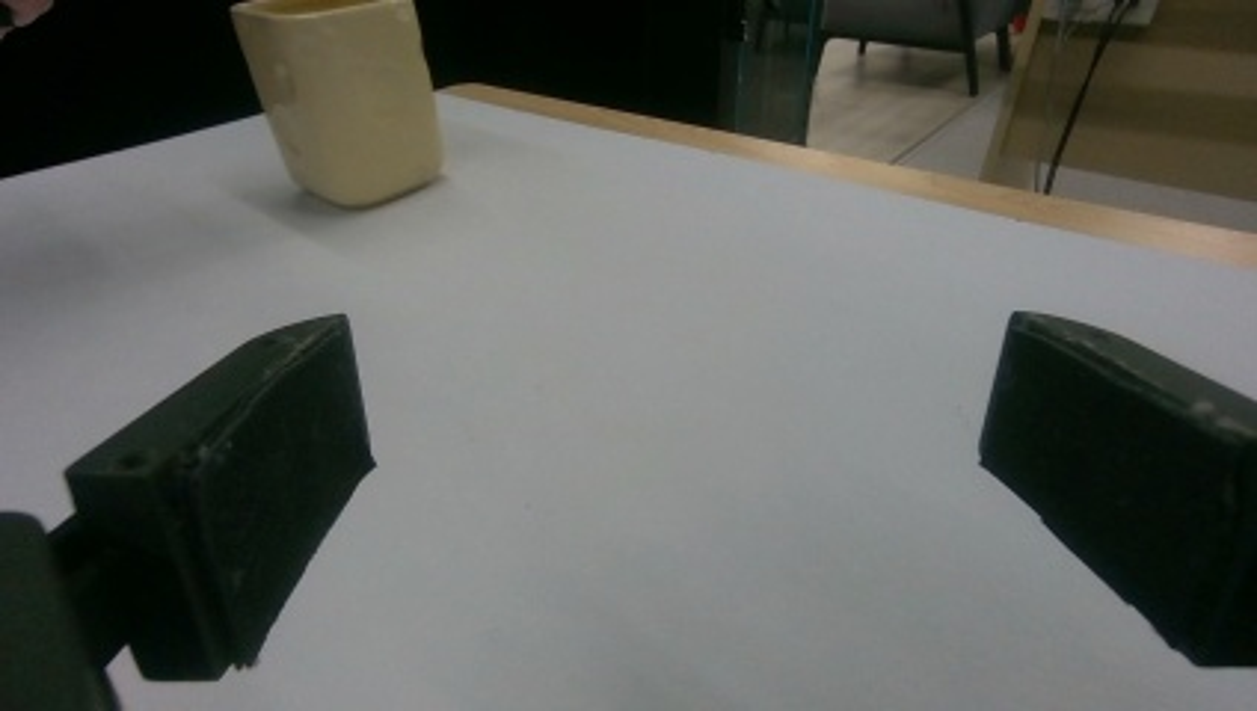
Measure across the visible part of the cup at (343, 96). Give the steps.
Physical size ≈ 10.0 cm
Opposite edges: (264, 113), (427, 79)
Size in pixels = √((427 − 264)² + (113 − 79)²) = 167 px
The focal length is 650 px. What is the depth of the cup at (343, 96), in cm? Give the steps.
Distance from the camera = focal length × physical size ÷ size in pixels = 650 × 10.0 ÷ 167 = 38.9 cm
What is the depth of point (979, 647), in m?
0.16
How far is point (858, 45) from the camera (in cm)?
388.1
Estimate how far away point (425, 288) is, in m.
0.32
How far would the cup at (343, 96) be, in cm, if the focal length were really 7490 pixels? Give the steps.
Distance from the camera = focal length × physical size ÷ size in pixels = 7490 × 10.0 ÷ 167 = 448.5 cm
